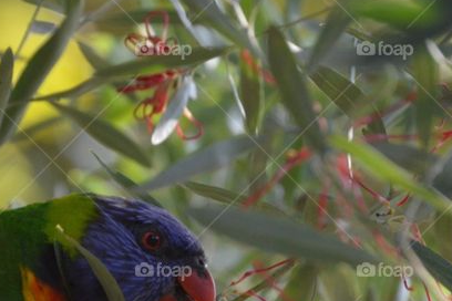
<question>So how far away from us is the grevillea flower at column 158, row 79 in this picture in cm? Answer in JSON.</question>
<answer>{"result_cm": 52.4}</answer>
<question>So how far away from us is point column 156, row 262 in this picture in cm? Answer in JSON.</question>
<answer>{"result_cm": 56.6}</answer>
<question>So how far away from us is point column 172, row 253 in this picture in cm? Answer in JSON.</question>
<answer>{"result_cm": 56.4}</answer>
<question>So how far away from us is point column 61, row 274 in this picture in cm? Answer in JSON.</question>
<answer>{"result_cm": 54.5}</answer>
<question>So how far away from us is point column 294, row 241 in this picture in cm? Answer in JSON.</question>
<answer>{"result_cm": 36.0}</answer>
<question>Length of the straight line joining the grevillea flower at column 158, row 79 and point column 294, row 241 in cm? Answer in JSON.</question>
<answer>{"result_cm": 17.9}</answer>
